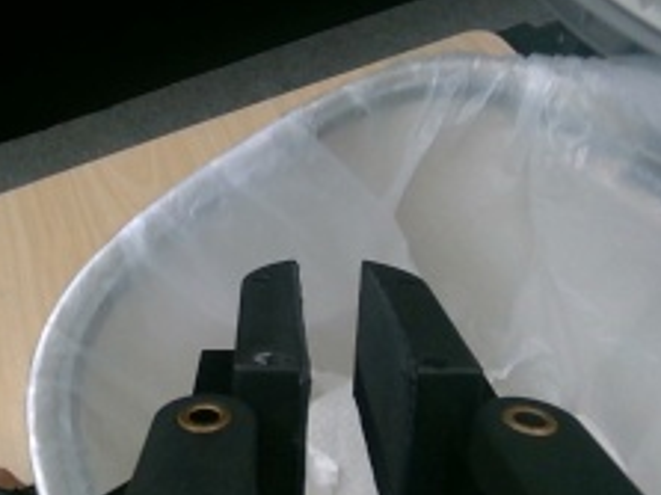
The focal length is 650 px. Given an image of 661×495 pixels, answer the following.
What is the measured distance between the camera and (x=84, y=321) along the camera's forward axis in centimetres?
17.4

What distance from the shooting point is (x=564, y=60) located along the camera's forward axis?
8.89 inches

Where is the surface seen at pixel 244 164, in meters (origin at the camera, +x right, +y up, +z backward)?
(-0.027, 0.026, -0.202)

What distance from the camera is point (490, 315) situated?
0.275m

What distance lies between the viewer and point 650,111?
201mm

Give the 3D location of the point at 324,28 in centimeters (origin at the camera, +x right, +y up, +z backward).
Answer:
(-1.7, 48.4, -144.4)

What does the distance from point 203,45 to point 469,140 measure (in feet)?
3.878

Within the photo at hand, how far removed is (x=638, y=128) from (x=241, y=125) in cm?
40.0

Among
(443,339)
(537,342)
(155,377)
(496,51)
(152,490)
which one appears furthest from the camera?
(496,51)

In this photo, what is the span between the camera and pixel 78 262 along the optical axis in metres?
0.474

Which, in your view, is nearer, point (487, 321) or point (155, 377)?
point (155, 377)

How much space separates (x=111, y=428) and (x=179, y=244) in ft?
0.189

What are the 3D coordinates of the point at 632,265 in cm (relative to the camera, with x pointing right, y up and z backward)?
(9.6, -0.6, -21.7)

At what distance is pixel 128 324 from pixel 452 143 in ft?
0.425

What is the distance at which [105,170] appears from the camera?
1.740 feet

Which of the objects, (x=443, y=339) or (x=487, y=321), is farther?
(x=487, y=321)

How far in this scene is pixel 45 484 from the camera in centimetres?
14.3

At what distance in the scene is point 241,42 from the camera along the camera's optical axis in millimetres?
1354

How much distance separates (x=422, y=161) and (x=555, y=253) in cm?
5.7

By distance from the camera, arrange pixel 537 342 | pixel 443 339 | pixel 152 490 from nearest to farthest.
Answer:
pixel 152 490
pixel 443 339
pixel 537 342

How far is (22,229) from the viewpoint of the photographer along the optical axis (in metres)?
0.493

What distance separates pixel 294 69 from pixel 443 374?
1419 millimetres

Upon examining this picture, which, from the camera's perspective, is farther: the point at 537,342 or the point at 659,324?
the point at 537,342
